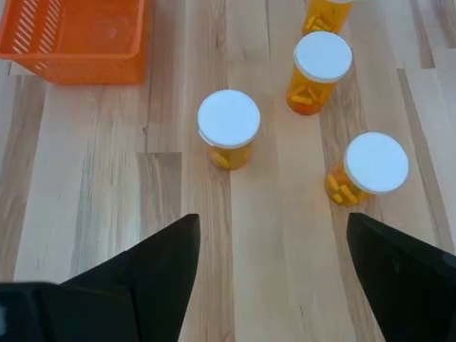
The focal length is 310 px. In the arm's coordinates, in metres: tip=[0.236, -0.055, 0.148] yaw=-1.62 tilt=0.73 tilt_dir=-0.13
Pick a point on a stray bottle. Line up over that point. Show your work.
Stray bottle: at (321, 52)
Where the gripper would land: (248, 266)
Error right in the picture ~ 0.052 m
Error up in the picture ~ 0.156 m
Picture right, in the arm's axes = (cos(yaw), sin(yaw)) = (cos(-1.62), sin(-1.62)) = (-0.049, -0.999)
Picture up, in the arm's axes = (-sin(yaw), cos(yaw)) = (0.999, -0.049)
Move = error right * picture right + error up * picture up = 0.052 * (-0.049, -0.999) + 0.156 * (0.999, -0.049) = (0.153, -0.060) m
Target = tip + move = (0.236, -0.055) + (0.153, -0.060) = (0.389, -0.115) m
Length of the move = sqrt(0.153**2 + (-0.060)**2) = 0.164 m
Lined up before moving (within 0.02 m)? 0.164 >= 0.02, so no
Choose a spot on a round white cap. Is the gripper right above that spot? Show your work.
Round white cap: at (376, 162)
Where the gripper would land: (248, 266)
Error right in the picture ~ 0.086 m
Error up in the picture ~ 0.064 m
Picture right, in the arm's axes = (cos(yaw), sin(yaw)) = (cos(-1.62), sin(-1.62)) = (-0.049, -0.999)
Picture up, in the arm's axes = (-sin(yaw), cos(yaw)) = (0.999, -0.049)
Move = error right * picture right + error up * picture up = 0.086 * (-0.049, -0.999) + 0.064 * (0.999, -0.049) = (0.060, -0.089) m
Target = tip + move = (0.236, -0.055) + (0.060, -0.089) = (0.296, -0.144) m
Length of the move = sqrt(0.060**2 + (-0.089)**2) = 0.107 m
Lined up (within 0.02 m)? 0.107 >= 0.02, so no
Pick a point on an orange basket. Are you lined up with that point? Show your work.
Orange basket: at (74, 39)
Where the gripper would land: (248, 266)
Error right in the picture ~ -0.178 m
Error up in the picture ~ 0.219 m
Picture right, in the arm's axes = (cos(yaw), sin(yaw)) = (cos(-1.62), sin(-1.62)) = (-0.049, -0.999)
Picture up, in the arm's axes = (-sin(yaw), cos(yaw)) = (0.999, -0.049)
Move = error right * picture right + error up * picture up = -0.178 * (-0.049, -0.999) + 0.219 * (0.999, -0.049) = (0.228, 0.167) m
Target = tip + move = (0.236, -0.055) + (0.228, 0.167) = (0.464, 0.112) m
Length of the move = sqrt(0.228**2 + 0.167**2) = 0.283 m
Lined up (within 0.02 m)? 0.283 >= 0.02, so no
